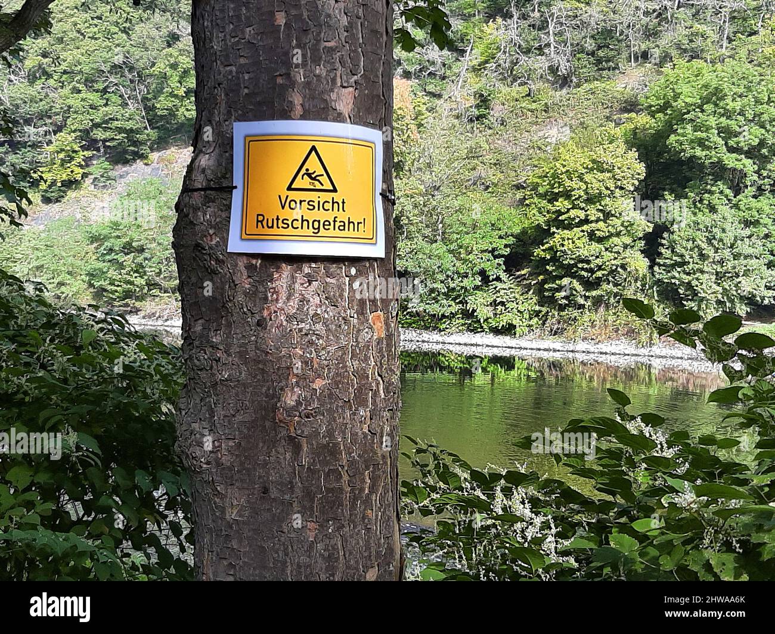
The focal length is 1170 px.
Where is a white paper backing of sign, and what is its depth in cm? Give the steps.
Location: (301, 245)
Opposite edges: (235, 142), (384, 248)
Apparent size = sqrt((384 - 235)**2 + (248 - 142)**2) = 183 px
Physical size ~ 29.0 cm
Distance from the camera = focal length * physical size / apparent size = 1170 * 29.0 / 183 = 185.4 cm
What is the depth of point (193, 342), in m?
1.871
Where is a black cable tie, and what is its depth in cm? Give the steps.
Location: (209, 188)
Opposite edges: (180, 190), (236, 187)
Apparent size = sqrt((236 - 180)**2 + (190 - 187)**2) = 56 px
Physical size ~ 8.9 cm
Distance from the camera = focal length * physical size / apparent size = 1170 * 8.9 / 56 = 185.9 cm
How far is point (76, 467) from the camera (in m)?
2.061
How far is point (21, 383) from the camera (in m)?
2.090
